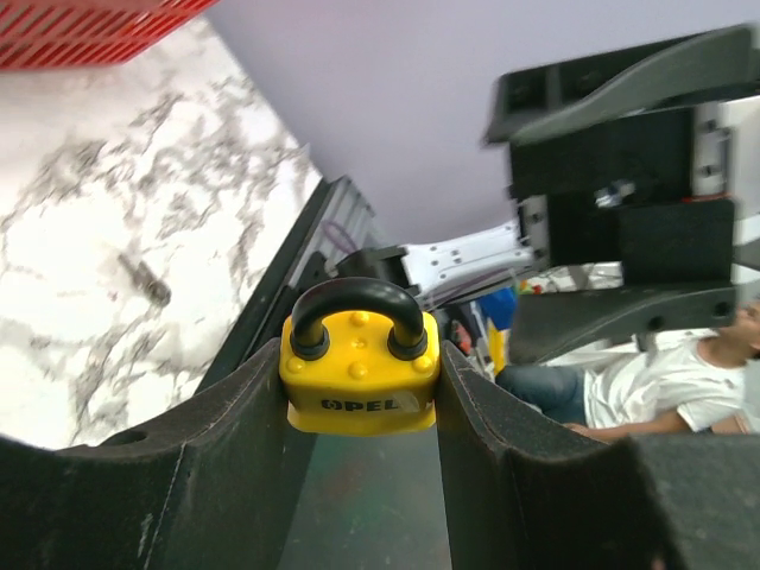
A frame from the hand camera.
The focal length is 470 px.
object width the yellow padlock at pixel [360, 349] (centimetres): 4
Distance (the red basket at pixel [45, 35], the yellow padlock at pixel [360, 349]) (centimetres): 38
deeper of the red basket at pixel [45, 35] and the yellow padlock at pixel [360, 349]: red basket
